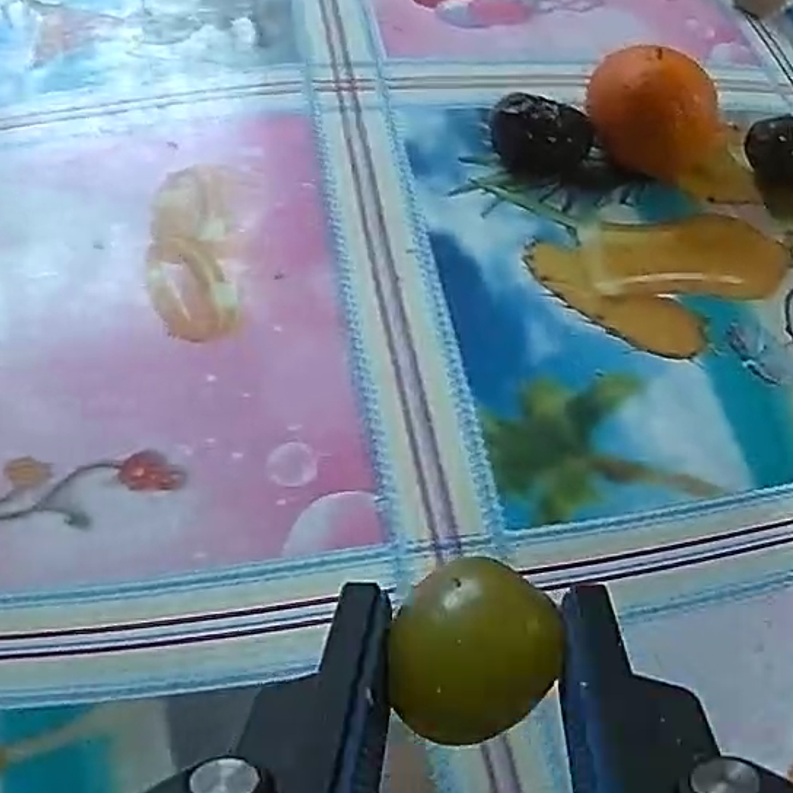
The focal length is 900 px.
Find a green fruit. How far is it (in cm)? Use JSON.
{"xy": [471, 639], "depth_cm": 10.8}
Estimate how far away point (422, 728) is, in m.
0.110
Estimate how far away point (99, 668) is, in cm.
14.3
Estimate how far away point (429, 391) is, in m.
0.186
